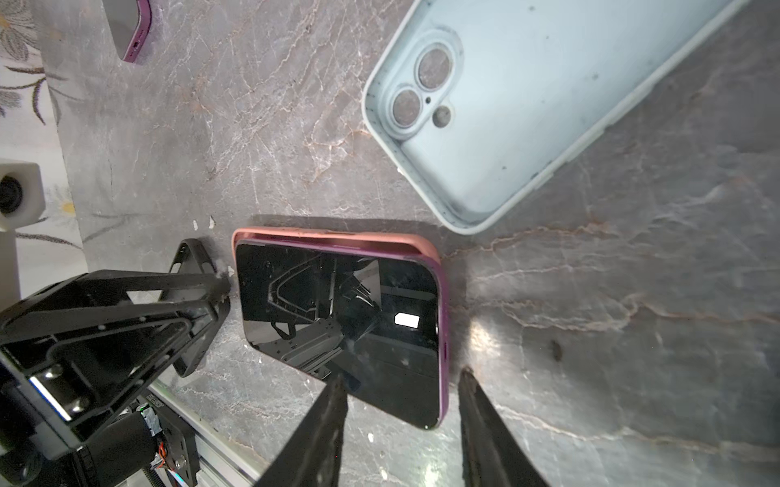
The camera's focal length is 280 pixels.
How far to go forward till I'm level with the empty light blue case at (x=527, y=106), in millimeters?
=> 40 mm
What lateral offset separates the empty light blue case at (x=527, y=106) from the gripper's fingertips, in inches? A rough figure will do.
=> right 2 in
